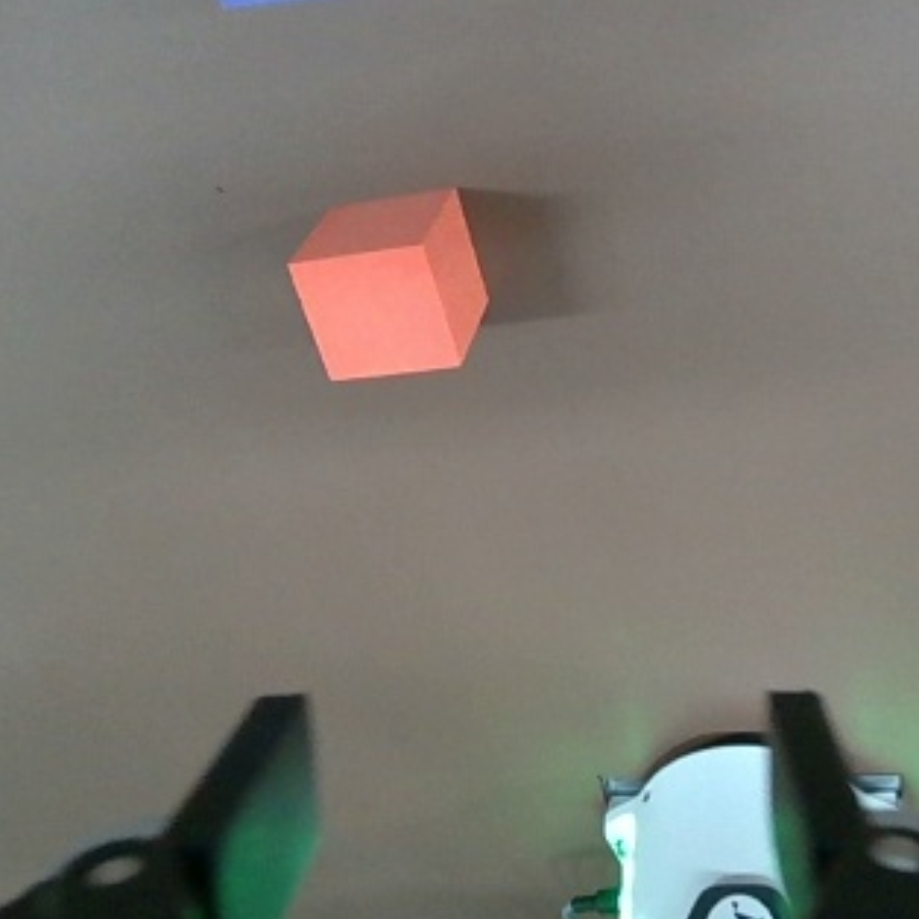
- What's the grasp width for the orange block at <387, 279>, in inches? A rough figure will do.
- ~3 in
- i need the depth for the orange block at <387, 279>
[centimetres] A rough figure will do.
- ~48 cm
